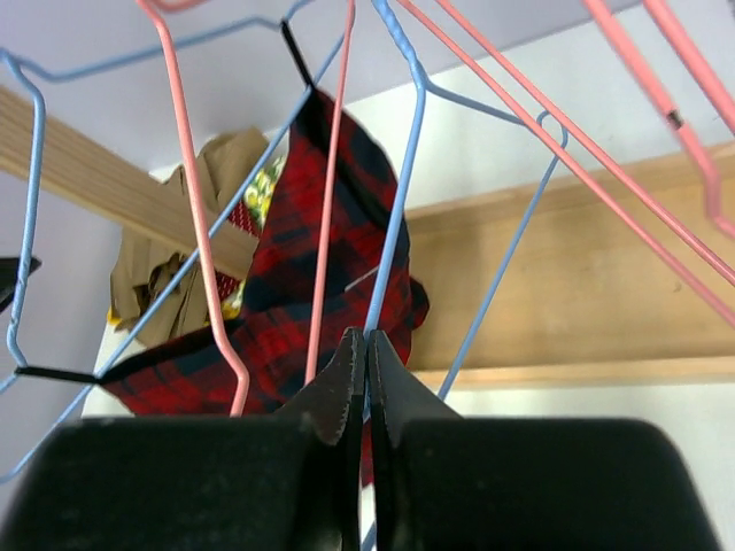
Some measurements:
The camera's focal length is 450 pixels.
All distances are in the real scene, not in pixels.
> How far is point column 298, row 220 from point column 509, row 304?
28.2 cm
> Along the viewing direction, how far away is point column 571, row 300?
51.7 cm
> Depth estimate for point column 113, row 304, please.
76.6 cm
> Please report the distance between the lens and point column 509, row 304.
54.8 cm
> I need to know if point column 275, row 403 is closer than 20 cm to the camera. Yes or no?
no
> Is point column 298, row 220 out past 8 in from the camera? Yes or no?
yes
